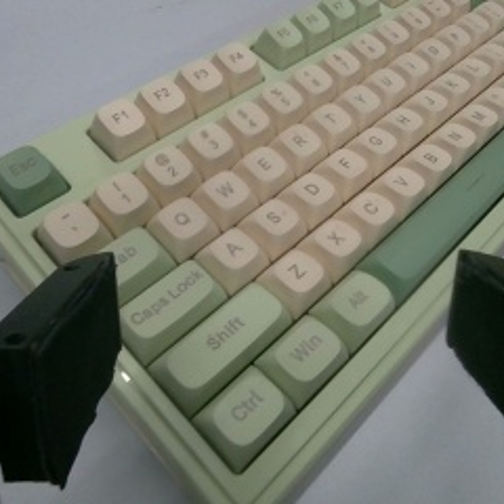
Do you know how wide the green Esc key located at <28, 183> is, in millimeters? approximately 18 mm
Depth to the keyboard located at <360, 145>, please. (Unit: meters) approximately 0.174 m
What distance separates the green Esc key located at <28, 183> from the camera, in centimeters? approximately 14.4 cm
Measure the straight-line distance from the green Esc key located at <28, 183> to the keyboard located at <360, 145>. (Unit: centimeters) approximately 11.9 cm
